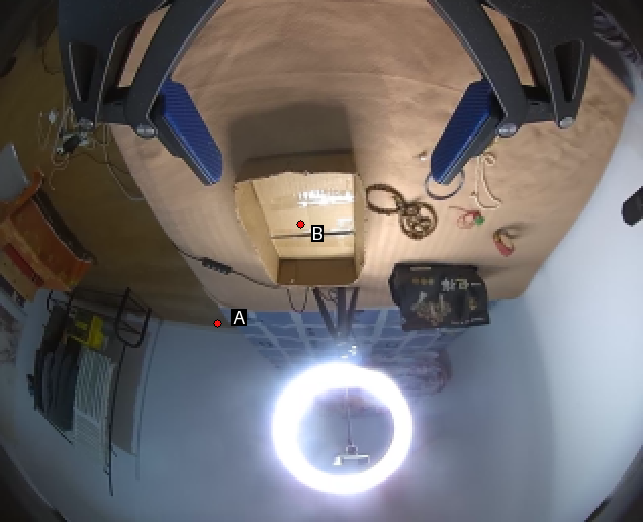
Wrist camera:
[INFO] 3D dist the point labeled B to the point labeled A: 1667 mm
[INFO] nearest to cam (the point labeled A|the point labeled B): The point labeled B
